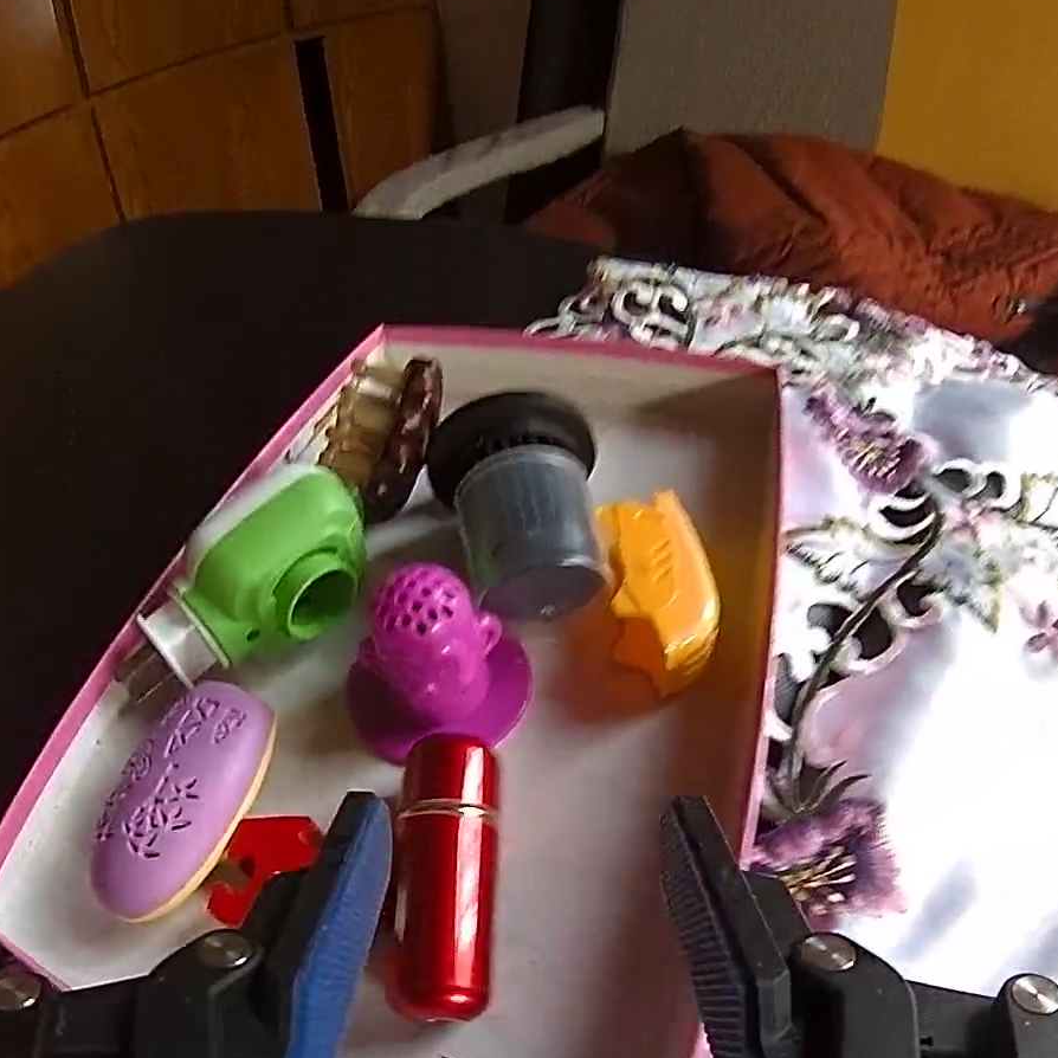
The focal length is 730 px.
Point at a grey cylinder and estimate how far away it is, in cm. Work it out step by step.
Location: (528, 515)
Edge pixels: (459, 527), (588, 484)
Apparent size = sqrt((588 - 459)^2 + (527 - 484)^2) = 136 px
Physical size: about 4.1 cm
Distance from the camera = focal length * physical size / apparent size = 730 * 4.1 / 136 = 22.0 cm
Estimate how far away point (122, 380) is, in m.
0.388
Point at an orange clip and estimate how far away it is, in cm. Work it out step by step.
Location: (664, 598)
Edge pixels: (608, 600), (718, 589)
Apparent size = sqrt((718 - 608)^2 + (600 - 589)^2) = 111 px
Physical size: about 3.3 cm
Distance from the camera = focal length * physical size / apparent size = 730 * 3.3 / 111 = 21.7 cm
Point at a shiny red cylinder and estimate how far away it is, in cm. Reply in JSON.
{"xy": [447, 876], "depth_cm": 16.0}
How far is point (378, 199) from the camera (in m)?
0.640
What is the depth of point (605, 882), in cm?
17.8
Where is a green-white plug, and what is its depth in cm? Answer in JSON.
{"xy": [279, 574], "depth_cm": 20.3}
